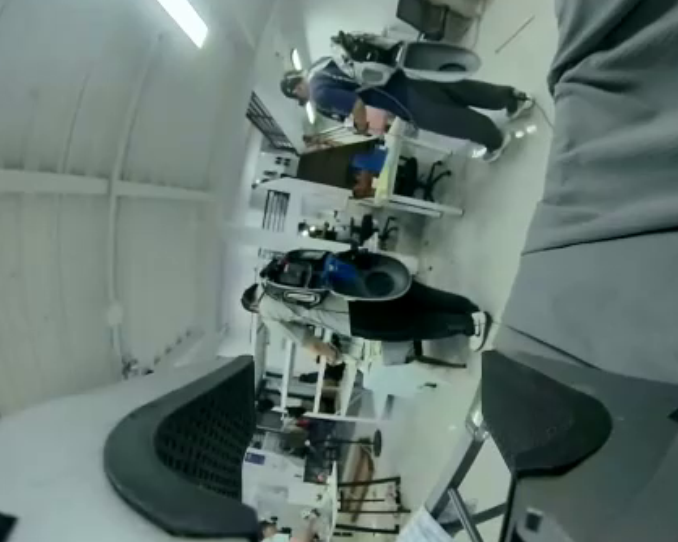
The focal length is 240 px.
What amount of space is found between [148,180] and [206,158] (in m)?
0.997

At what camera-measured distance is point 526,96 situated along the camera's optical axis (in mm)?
1080

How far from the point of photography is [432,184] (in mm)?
2674

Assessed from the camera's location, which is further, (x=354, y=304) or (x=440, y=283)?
(x=440, y=283)

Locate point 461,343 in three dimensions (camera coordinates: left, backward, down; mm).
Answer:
(-974, -1829, 610)

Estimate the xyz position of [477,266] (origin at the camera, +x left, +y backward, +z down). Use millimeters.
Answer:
(-1057, -1703, -11)

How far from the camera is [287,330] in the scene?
1482mm

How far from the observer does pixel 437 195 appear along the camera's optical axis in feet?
8.706

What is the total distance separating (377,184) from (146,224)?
7.523 feet

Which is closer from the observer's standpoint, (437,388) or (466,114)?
(466,114)

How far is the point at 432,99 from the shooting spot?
121.6 cm

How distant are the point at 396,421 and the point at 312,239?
2556 millimetres

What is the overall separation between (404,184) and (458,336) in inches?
69.24

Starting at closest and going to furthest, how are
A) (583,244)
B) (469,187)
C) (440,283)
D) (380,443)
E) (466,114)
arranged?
(583,244), (466,114), (469,187), (440,283), (380,443)

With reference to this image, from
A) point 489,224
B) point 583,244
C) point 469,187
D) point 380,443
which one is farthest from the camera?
point 380,443

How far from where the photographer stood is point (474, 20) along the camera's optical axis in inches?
69.55

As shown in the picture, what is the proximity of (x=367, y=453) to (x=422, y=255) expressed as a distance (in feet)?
10.776

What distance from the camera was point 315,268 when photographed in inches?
55.89

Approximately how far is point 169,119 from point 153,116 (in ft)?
0.762

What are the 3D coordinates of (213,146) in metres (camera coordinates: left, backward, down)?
(1.663, -2.778, -1.544)

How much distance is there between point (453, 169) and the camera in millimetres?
2301

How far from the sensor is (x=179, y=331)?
2.969 metres
